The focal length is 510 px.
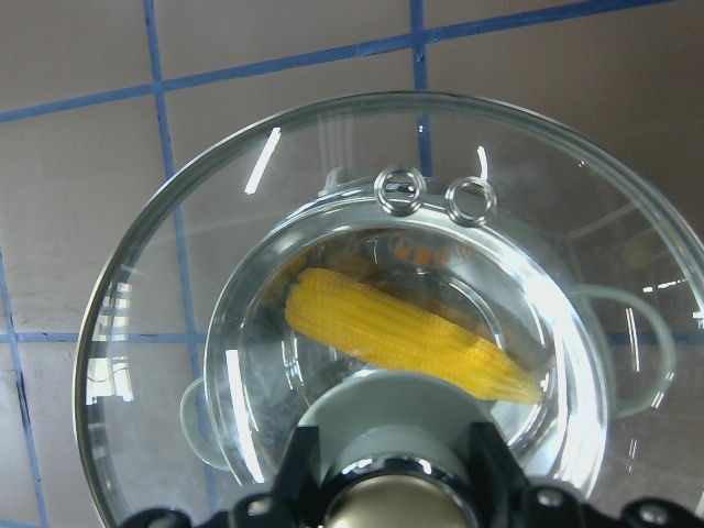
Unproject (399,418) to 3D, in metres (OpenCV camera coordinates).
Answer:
(0.012, 0.045, 0.146)

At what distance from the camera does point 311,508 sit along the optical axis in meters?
0.131

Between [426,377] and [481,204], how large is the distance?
0.104 metres

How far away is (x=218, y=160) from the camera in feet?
0.627

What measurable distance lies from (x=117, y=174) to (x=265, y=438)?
1.136 feet

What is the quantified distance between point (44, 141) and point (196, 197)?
16.94 inches

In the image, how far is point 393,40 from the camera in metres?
0.400

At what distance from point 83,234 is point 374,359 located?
382 mm

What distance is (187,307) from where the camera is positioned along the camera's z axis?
0.434 meters

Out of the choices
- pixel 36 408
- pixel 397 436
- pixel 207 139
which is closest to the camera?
pixel 397 436

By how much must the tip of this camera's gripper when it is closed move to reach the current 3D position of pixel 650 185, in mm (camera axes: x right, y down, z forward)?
(86, -85, 8)

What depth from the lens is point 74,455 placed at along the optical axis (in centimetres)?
56.7

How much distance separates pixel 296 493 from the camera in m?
0.116

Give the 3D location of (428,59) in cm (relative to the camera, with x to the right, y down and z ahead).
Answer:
(5.4, -15.6, 39.4)

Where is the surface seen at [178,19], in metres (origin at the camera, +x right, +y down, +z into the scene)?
(-0.161, -0.217, 0.455)

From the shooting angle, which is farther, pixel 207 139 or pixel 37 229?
pixel 37 229

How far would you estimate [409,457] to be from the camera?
0.432ft

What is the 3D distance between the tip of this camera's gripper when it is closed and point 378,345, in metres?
0.129

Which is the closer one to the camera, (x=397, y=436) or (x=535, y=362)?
(x=397, y=436)

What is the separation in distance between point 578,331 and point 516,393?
2.02 inches

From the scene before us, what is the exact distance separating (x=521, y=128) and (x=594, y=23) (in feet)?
0.802

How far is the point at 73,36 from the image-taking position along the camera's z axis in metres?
0.492

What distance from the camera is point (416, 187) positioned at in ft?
0.743

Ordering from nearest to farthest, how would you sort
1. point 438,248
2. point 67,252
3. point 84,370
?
point 84,370
point 438,248
point 67,252

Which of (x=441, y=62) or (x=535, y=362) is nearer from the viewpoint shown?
(x=535, y=362)

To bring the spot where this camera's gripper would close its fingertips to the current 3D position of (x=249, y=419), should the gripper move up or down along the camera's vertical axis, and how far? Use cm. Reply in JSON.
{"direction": "down", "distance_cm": 2.3}

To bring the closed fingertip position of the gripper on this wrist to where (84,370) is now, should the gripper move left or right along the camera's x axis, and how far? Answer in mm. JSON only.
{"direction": "left", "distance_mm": 118}
